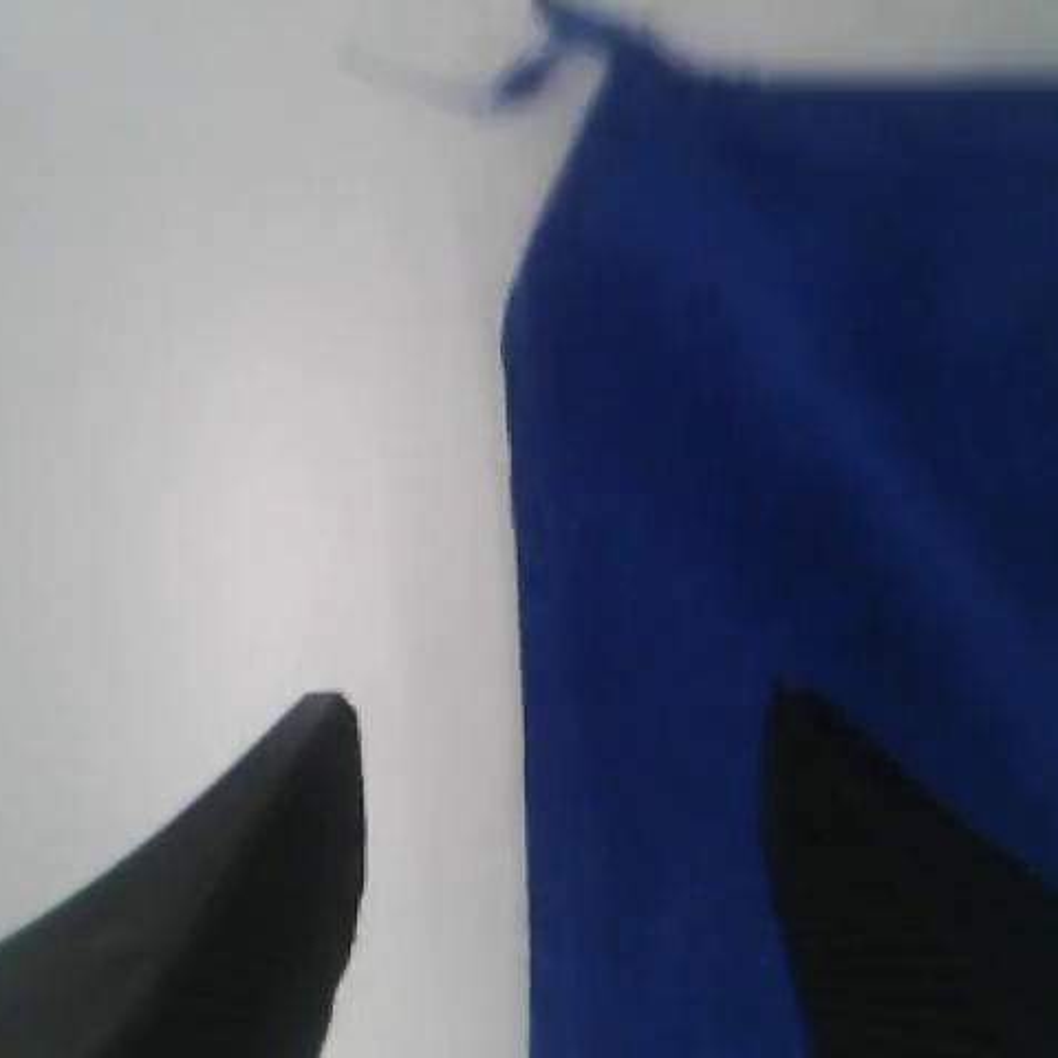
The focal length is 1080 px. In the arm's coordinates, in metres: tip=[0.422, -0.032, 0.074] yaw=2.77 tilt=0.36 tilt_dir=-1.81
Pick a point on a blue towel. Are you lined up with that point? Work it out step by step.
Blue towel: at (880, 369)
Where the gripper would land: (572, 668)
Error right in the picture ≈ 0.049 m
Error up in the picture ≈ 0.049 m
Picture right, in the arm's axes = (cos(yaw), sin(yaw)) = (cos(2.77), sin(2.77)) = (-0.932, 0.363)
Picture up, in the arm's axes = (-sin(yaw), cos(yaw)) = (-0.363, -0.932)
Move = error right × picture right + error up × picture up = 0.049 × (-0.932, 0.363) + 0.049 × (-0.363, -0.932) = (-0.063, -0.028) m
Goal = tip + move = (0.422, -0.032) + (-0.063, -0.028) = (0.359, -0.060) m
Length of the move = √((-0.063)² + (-0.028)²) = 0.069 m
Lined up (within 0.02 m)? 0.069 ≥ 0.02, so no
